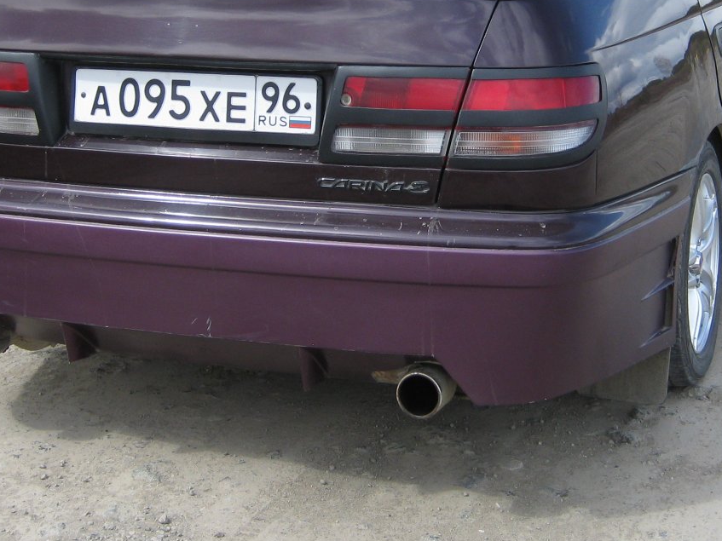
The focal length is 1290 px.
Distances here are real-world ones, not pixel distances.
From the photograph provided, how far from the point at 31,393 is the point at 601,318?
1.72 metres

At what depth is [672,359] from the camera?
341 centimetres

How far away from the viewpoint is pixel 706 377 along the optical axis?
3.73 metres

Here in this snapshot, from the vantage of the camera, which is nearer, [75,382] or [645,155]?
[645,155]

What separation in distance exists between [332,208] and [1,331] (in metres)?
0.97

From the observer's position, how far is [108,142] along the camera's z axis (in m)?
2.94

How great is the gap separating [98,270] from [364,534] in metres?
0.85

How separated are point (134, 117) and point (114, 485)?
0.92 m

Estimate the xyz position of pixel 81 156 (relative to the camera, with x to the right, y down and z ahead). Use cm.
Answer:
(-64, -26, 295)

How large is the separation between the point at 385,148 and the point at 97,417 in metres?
1.32

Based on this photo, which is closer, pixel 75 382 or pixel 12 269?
pixel 12 269

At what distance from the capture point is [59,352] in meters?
3.99

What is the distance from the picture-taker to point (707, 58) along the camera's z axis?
3.39 m

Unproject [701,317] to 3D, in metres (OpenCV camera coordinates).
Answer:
(0.95, 0.13, 3.60)

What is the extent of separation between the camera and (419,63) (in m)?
2.65

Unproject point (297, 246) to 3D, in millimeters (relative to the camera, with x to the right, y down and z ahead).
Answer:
(-136, -52, 2760)

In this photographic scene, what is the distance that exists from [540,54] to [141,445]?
59.0 inches

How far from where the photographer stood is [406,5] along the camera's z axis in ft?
8.75

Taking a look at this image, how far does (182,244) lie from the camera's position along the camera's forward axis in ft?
9.32

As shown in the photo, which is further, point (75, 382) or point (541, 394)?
point (75, 382)

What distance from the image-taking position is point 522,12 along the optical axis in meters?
2.65
